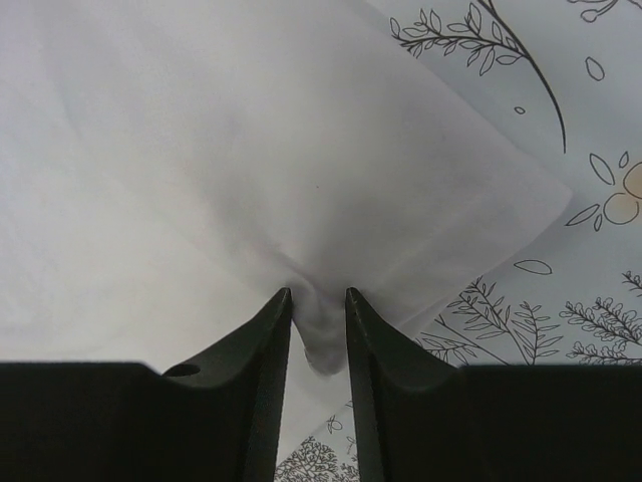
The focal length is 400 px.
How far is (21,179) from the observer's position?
0.183 m

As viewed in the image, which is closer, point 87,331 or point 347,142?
point 347,142

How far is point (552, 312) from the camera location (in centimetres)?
13.3

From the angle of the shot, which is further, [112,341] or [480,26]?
[112,341]

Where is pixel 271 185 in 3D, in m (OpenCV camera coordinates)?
(-0.018, -0.022, 0.145)

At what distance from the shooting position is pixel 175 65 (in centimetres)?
13.8

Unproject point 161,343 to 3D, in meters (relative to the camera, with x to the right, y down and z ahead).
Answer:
(-0.081, 0.050, 0.199)

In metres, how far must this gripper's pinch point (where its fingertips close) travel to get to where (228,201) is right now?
0.051

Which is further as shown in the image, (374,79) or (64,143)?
(64,143)

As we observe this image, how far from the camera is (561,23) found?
0.102 m

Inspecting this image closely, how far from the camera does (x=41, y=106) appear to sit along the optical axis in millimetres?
163

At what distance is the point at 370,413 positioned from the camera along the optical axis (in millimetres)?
72

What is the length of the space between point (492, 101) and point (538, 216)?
38 mm

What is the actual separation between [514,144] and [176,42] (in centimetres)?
11.6

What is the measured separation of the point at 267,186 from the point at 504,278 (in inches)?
3.52

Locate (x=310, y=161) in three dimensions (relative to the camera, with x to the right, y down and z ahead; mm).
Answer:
(-4, -29, 137)

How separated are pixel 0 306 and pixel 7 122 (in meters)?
0.118

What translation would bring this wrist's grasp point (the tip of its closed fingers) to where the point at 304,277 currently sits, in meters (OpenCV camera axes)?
(-0.005, -0.006, 0.006)

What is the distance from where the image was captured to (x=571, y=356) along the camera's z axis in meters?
0.137

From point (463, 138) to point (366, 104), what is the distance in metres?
0.032

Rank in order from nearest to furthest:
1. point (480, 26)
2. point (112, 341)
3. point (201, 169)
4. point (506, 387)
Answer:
point (506, 387) → point (480, 26) → point (201, 169) → point (112, 341)

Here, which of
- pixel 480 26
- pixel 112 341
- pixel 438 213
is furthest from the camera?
pixel 112 341

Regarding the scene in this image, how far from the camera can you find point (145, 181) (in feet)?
0.531

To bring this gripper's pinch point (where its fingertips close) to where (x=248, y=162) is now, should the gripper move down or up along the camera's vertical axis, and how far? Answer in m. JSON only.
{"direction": "up", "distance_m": 0.050}

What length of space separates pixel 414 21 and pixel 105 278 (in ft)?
0.572

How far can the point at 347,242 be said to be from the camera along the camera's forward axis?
144 mm

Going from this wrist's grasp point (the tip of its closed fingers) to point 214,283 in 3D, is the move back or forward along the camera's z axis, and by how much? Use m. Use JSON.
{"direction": "forward", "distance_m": 0.023}
